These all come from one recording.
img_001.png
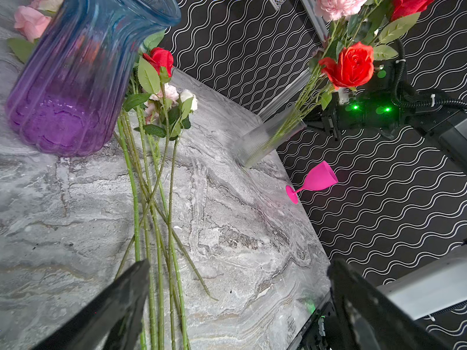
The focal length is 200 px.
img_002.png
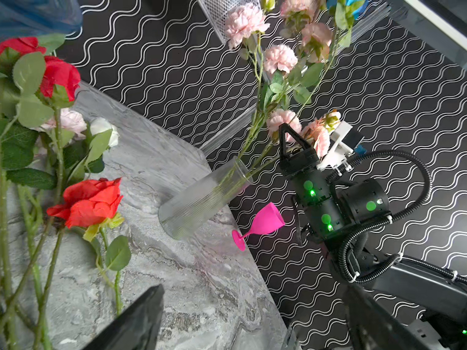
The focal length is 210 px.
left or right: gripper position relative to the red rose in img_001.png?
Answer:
left
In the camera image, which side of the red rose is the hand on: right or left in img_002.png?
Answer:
right
